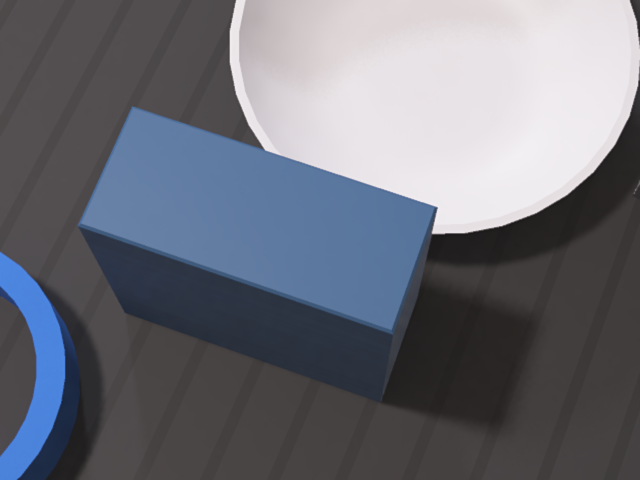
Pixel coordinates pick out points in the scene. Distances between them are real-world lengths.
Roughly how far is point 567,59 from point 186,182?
162 mm

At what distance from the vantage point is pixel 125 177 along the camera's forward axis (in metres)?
0.34

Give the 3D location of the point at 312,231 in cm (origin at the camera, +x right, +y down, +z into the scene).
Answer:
(-0.2, -0.2, 33.1)

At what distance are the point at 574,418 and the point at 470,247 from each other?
0.217ft

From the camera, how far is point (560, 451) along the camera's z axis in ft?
1.29

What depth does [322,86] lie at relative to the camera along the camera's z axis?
43.4 centimetres

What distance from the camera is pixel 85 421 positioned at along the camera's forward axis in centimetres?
39.8

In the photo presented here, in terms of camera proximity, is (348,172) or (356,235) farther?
(348,172)

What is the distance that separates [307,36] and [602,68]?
103 mm

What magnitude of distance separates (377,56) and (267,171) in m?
0.12

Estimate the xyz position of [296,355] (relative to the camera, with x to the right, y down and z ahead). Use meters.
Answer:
(-0.007, 0.036, 0.380)

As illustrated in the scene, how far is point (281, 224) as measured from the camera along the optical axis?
1.089ft

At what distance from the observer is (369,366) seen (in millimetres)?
361

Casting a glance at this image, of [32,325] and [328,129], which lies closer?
[32,325]

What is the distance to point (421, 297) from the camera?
1.352 feet

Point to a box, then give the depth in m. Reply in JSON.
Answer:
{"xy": [258, 251], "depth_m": 0.329}

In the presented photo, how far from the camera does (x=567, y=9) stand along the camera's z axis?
0.43 meters

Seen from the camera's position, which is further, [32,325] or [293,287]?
[32,325]
